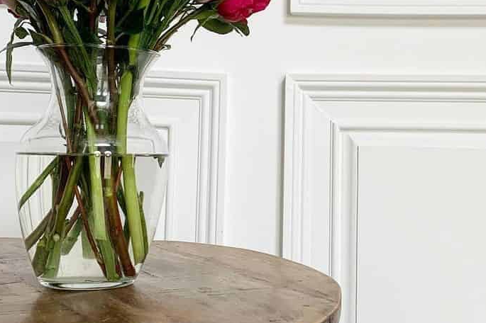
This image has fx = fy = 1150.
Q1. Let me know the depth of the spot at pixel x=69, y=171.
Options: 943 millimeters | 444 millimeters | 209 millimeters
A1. 943 millimeters

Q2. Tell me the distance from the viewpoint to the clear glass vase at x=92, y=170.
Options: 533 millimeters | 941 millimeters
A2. 941 millimeters

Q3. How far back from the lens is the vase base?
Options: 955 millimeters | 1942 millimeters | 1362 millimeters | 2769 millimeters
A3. 955 millimeters

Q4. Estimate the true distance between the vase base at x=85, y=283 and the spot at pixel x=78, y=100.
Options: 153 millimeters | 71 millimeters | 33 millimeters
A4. 153 millimeters

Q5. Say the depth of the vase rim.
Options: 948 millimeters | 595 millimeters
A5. 948 millimeters

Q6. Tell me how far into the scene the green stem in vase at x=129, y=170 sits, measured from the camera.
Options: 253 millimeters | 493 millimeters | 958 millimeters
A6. 958 millimeters

